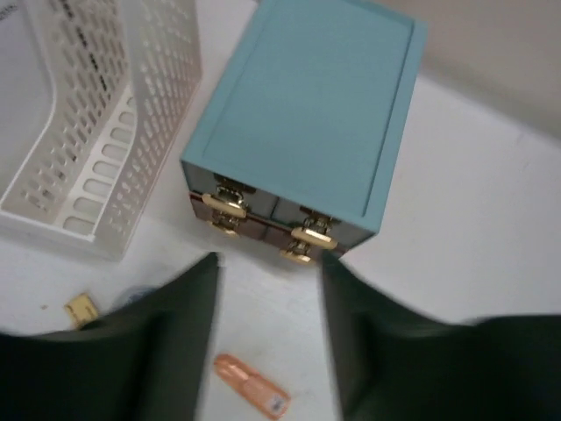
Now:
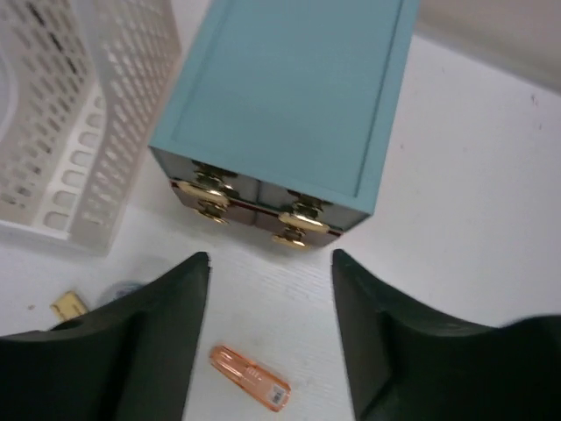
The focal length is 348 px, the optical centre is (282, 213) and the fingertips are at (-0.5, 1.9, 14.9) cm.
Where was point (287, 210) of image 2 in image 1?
[300, 226]
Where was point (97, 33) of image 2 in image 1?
[138, 58]
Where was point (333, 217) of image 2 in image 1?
[340, 234]
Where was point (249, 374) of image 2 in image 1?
[251, 382]
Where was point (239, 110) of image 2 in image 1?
[261, 133]
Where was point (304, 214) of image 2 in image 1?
[314, 230]
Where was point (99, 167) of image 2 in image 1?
[124, 178]
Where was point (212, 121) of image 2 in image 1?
[237, 141]
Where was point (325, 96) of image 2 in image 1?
[338, 125]
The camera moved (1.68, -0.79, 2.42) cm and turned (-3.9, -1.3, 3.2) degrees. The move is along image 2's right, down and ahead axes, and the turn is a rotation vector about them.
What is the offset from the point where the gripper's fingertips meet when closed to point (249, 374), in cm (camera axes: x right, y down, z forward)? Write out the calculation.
In image 1: (251, 382)
Lens distortion: small
With the camera's turn undone = (251, 382) rotated by (3.9, 1.3, -3.2) degrees = (268, 355)
Shift in x = 268 - 249 = 19 px
Pixels from centre = 268 - 282 = -14 px
Depth = (focal length * move right - pixels from centre * move ahead) / shift = (348 * 1.68 - (-14) * 2.42) / 19 = (584.64 - (-33.88)) / 19 = 618.52 / 19 = 32.6 cm
Right of the camera = (x - centre x) * depth / focal length = (249 - 282) * 32.6 / 348 = -3.1 cm
Down from the camera = (y - centre y) * depth / focal length = (374 - 213) * 32.6 / 348 = 15.1 cm
Offset = (right, down, depth) - fingertips = (-3.1, 15.1, 32.6) - (-0.5, 1.9, 14.9) = (-2.6, 13.2, 17.7) cm
Would the fingertips close on that exact spot? no
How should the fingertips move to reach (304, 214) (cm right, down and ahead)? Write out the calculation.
In image 1: (314, 230)
Lens distortion: small
With the camera's turn undone = (314, 230) rotated by (3.9, 1.3, -3.2) degrees = (322, 204)
Shift in x = 322 - 304 = 18 px
Pixels from centre = 322 - 282 = 40 px
Depth = (focal length * move right - pixels from centre * move ahead) / shift = (348 * 1.68 - 40 * 2.42) / 18 = (584.64 - 96.8) / 18 = 487.84 / 18 = 27.1 cm
Right of the camera = (x - centre x) * depth / focal length = (304 - 282) * 27.1 / 348 = 1.7 cm
Down from the camera = (y - centre y) * depth / focal length = (214 - 213) * 27.1 / 348 = 0.1 cm
Offset = (right, down, depth) - fingertips = (1.7, 0.1, 27.1) - (-0.5, 1.9, 14.9) = (2.2, -1.8, 12.2) cm
Would the fingertips close on that exact spot? no
